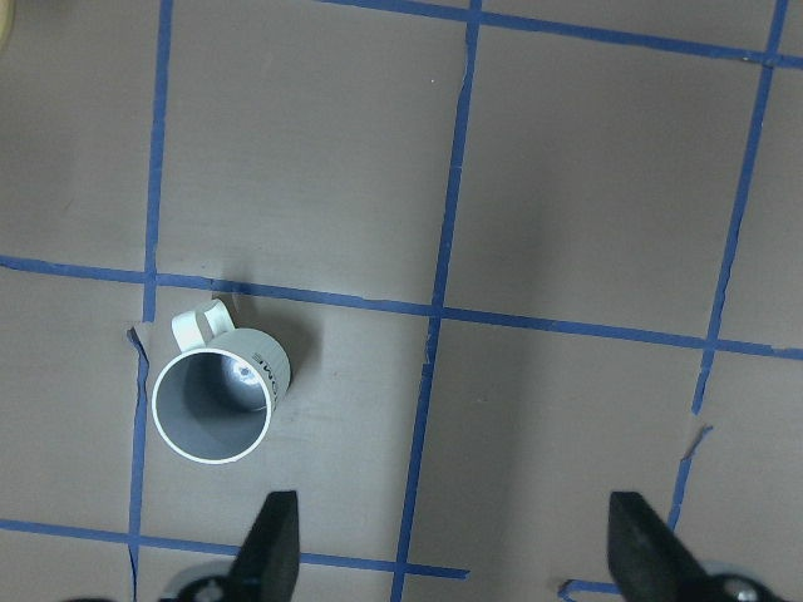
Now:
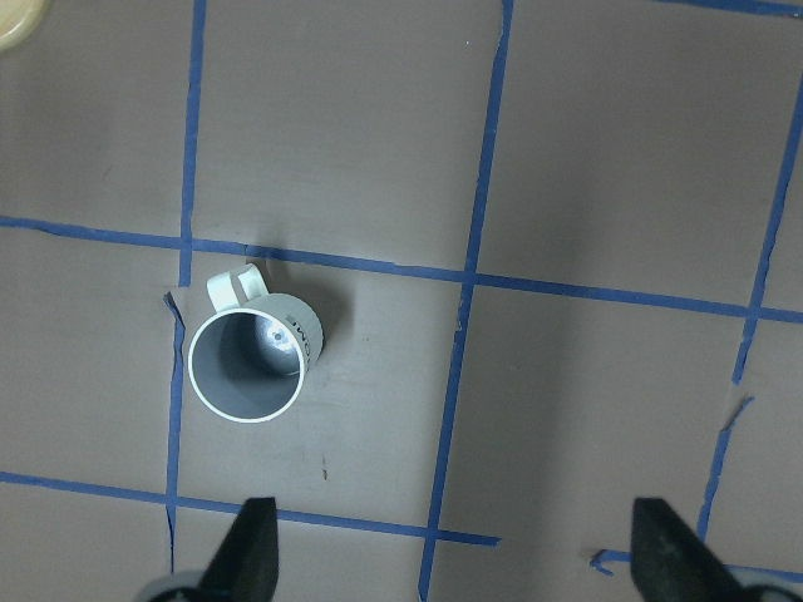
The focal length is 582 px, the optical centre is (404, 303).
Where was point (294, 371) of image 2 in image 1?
[261, 407]
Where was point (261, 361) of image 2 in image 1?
[227, 398]
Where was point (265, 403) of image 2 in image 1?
[231, 442]
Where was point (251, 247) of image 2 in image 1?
[217, 282]
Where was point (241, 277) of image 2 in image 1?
[207, 314]
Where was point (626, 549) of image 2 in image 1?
[592, 578]
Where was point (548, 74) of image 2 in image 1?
[512, 114]
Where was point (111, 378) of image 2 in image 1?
[70, 415]
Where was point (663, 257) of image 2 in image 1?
[624, 291]
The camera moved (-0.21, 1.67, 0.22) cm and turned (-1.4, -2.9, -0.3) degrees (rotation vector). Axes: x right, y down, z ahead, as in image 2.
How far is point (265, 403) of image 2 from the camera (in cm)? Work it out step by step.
Same point in image 1: (231, 442)
Lens distortion: small
Corrected for the turn = (231, 442) rotated by (1.4, 2.9, 0.3) degrees = (263, 424)
Disparity in y = 424 - 403 = 21 px
Pixels from centre = 424 - 303 = 121 px
Depth = (focal length * move down - pixels from centre * move ahead) / disparity = (582 * 1.67 - 121 * 0.22) / 21 = (971.94 - 26.62) / 21 = 945.32 / 21 = 45.0 cm
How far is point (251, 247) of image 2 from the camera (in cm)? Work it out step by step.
Same point in image 1: (217, 282)
Lens distortion: small
Corrected for the turn = (217, 282) rotated by (1.4, 2.9, 0.3) degrees = (249, 267)
Disparity in y = 267 - 247 = 20 px
Pixels from centre = 267 - 303 = -36 px
Depth = (focal length * move down - pixels from centre * move ahead) / disparity = (582 * 1.67 - (-36) * 0.22) / 20 = (971.94 - (-7.92)) / 20 = 979.86 / 20 = 49.0 cm
